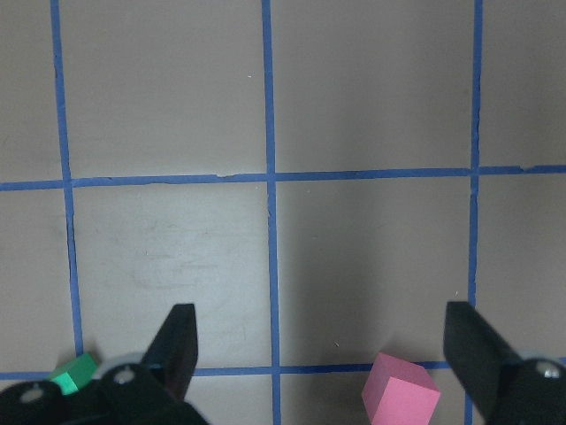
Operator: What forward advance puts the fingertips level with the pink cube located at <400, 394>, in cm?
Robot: 25.0 centimeters
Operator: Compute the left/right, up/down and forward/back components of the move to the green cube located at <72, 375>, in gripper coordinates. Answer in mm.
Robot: 259 millimeters to the left, 201 millimeters down, 256 millimeters forward
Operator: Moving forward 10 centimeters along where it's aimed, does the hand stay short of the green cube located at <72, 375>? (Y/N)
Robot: Y
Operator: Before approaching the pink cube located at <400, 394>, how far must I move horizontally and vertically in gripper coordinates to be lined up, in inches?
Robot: 4.0 inches to the right, 8.4 inches down
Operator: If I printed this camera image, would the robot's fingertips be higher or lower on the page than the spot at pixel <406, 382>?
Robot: higher
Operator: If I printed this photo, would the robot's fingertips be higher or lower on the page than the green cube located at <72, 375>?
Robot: higher
